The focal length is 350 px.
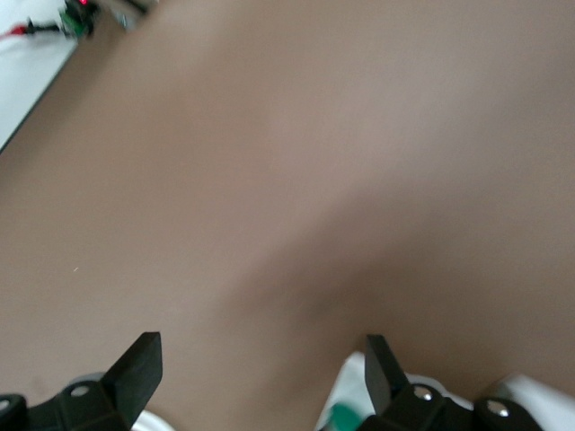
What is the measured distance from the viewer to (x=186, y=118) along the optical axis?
408 mm

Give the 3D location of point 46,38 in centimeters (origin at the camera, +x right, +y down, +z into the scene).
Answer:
(-30.8, -22.6, 43.6)

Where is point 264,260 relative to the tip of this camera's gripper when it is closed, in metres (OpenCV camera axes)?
(-0.019, -0.008, 0.243)

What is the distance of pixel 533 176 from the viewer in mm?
322

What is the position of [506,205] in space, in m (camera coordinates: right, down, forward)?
(0.208, -0.011, 0.332)

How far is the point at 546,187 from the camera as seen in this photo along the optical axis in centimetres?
32.1

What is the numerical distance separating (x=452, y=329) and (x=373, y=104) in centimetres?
24.7

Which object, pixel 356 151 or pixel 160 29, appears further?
pixel 160 29

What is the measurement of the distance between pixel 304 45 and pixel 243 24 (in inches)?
2.89

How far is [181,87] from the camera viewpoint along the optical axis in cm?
40.4

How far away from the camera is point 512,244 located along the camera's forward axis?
0.335m

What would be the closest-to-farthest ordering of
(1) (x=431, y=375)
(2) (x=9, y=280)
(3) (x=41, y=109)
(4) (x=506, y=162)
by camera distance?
1. (4) (x=506, y=162)
2. (1) (x=431, y=375)
3. (3) (x=41, y=109)
4. (2) (x=9, y=280)

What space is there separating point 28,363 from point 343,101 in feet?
1.982

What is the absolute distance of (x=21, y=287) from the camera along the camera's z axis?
0.518m

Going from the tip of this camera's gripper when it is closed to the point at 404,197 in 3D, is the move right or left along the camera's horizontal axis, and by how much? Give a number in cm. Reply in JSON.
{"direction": "right", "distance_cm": 12.9}

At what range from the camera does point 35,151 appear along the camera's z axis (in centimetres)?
47.4

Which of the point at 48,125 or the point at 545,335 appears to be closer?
the point at 545,335

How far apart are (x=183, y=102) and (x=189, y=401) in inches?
15.27

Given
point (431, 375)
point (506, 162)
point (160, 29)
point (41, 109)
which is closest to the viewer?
point (506, 162)

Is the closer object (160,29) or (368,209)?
(368,209)

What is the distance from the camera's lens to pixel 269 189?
1.289 feet

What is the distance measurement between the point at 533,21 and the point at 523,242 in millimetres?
200

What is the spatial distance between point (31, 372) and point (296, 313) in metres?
0.448

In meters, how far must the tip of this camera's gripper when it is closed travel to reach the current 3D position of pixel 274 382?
0.299

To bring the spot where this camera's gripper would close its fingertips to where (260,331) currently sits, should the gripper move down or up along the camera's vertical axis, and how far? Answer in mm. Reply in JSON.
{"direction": "down", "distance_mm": 80}

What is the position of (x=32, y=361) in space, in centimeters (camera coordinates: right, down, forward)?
(-39.7, 22.3, 53.2)

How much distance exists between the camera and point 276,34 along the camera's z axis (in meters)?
0.367
